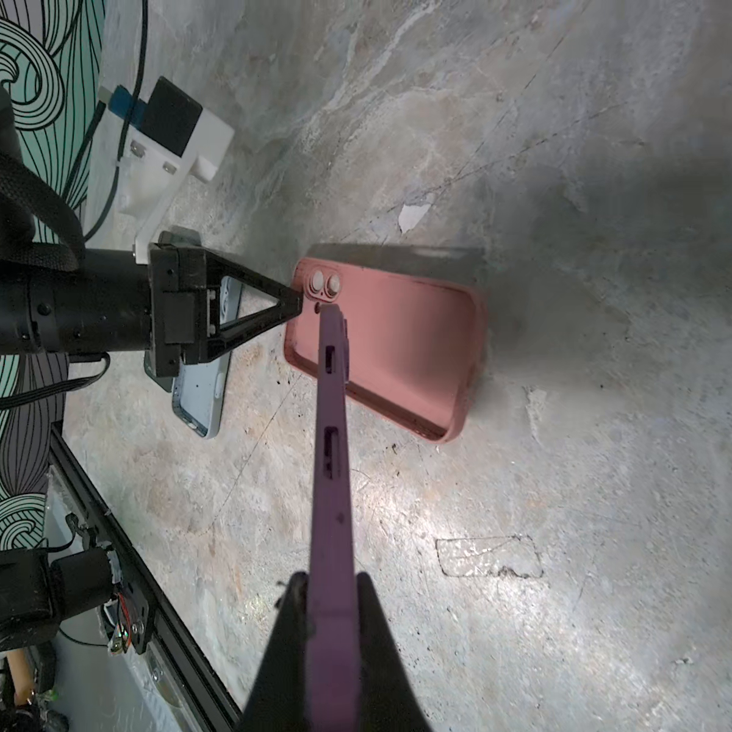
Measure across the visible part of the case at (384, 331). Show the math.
Real span ≈ 7.6 cm
Opposite edges: (371, 409), (395, 274)
Span in the image = √((395 - 371)² + (409 - 274)²) = 137 px
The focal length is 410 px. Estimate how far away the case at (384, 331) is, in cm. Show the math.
Distance from the camera = focal length × real span / span in the image = 410 × 7.6 / 137 = 22.7 cm
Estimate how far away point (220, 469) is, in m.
0.37
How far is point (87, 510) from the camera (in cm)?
57.5
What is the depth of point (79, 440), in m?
0.62
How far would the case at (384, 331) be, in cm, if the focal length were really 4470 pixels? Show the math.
Distance from the camera = focal length × real span / span in the image = 4470 × 7.6 / 137 = 248.0 cm
